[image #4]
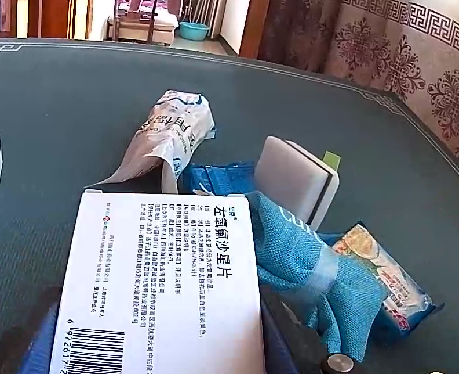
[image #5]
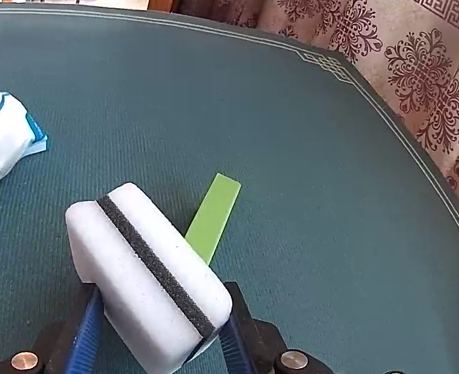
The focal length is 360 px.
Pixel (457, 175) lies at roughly 44 cm from the camera.
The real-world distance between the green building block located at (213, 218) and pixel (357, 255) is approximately 12 cm.
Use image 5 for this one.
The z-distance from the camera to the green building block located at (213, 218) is 16 cm.
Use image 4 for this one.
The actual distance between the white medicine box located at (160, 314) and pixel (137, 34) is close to 341 cm.
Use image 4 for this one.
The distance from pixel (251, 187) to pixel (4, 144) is 20 cm.
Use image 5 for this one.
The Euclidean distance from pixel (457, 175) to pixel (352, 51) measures 25 cm.
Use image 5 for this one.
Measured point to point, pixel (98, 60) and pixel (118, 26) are 9 cm apart.
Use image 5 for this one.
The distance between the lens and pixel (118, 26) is 34 cm.
